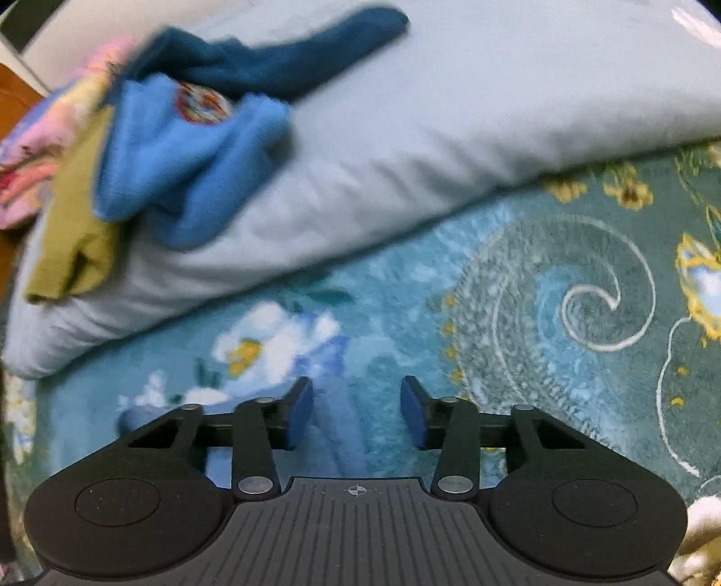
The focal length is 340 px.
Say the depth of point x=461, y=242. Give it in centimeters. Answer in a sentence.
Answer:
The distance between the lens and point x=461, y=242 is 20.0 centimeters.
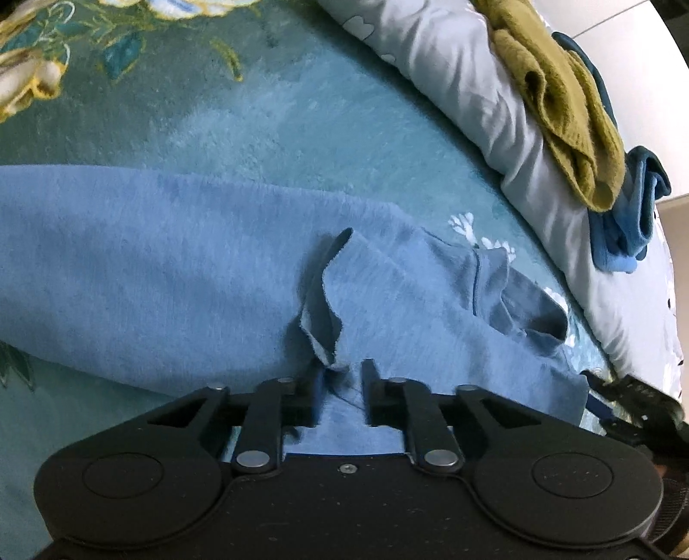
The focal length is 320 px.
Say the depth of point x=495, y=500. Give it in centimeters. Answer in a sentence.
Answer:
The distance between the lens and point x=495, y=500 is 4.5 centimeters.
